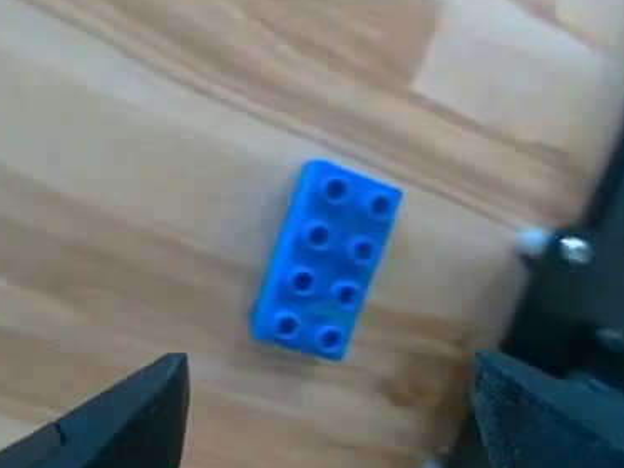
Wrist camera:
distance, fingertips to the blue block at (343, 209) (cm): 8.8
